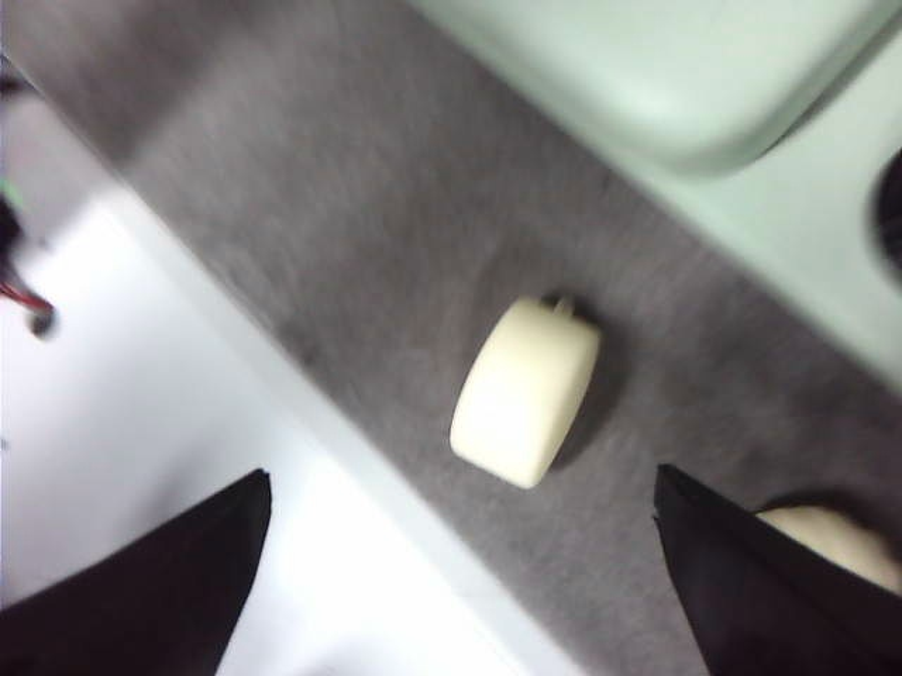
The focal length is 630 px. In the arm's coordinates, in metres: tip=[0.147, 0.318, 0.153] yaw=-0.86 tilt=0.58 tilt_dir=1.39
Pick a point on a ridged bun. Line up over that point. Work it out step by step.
Ridged bun: at (832, 541)
Where the gripper would land: (588, 437)
Offset right in the image ≈ 0.076 m
Offset up in the image ≈ -0.026 m
Image right, in the arm's axes = (cos(yaw), sin(yaw)) = (cos(-0.86), sin(-0.86)) = (0.652, -0.758)
Image up, in the arm's axes = (-sin(yaw), cos(yaw)) = (0.758, 0.652)
Move = offset right × image right + offset up × image up = 0.076 × (0.652, -0.758) + (-0.026) × (0.758, 0.652) = (0.030, -0.075) m
Target = tip + move = (0.147, 0.318) + (0.030, -0.075) = (0.177, 0.243) m
Distance to move = √(0.030² + (-0.075)²) = 0.081 m
Already lined up (within 0.02 m)? 0.081 ≥ 0.02, so no
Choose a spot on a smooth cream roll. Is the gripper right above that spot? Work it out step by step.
Smooth cream roll: at (524, 390)
Where the gripper would land: (588, 437)
Offset right in the image ≈ -0.012 m
Offset up in the image ≈ 0.018 m
Image right, in the arm's axes = (cos(yaw), sin(yaw)) = (cos(-0.86), sin(-0.86)) = (0.652, -0.758)
Image up, in the arm's axes = (-sin(yaw), cos(yaw)) = (0.758, 0.652)
Move = offset right × image right + offset up × image up = -0.012 × (0.652, -0.758) + 0.018 × (0.758, 0.652) = (0.006, 0.021) m
Target = tip + move = (0.147, 0.318) + (0.006, 0.021) = (0.153, 0.339) m
Distance to move = √(0.006² + 0.021²) = 0.022 m
Lined up (within 0.02 m)? 0.022 ≥ 0.02, so no
